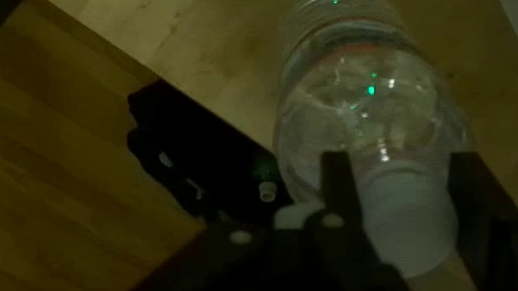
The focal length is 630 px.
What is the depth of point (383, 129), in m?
0.187
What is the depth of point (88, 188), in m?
1.455
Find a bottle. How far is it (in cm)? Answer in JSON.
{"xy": [367, 106], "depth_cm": 19.4}
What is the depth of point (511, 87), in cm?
39.7
